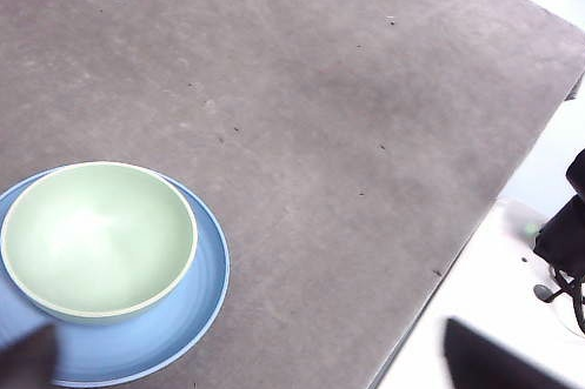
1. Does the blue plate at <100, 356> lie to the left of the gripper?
Yes.
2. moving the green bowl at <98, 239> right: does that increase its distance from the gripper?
No.
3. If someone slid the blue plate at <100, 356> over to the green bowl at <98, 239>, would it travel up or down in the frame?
Up.
